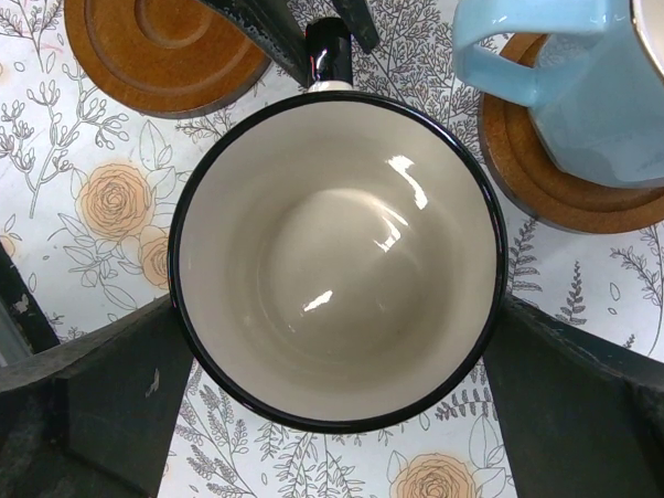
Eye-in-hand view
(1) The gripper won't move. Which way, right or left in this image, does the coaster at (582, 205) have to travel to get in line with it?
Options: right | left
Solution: left
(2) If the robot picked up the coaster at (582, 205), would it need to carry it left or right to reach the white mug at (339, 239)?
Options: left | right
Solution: left
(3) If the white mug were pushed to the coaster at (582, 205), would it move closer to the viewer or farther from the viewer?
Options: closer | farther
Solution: farther
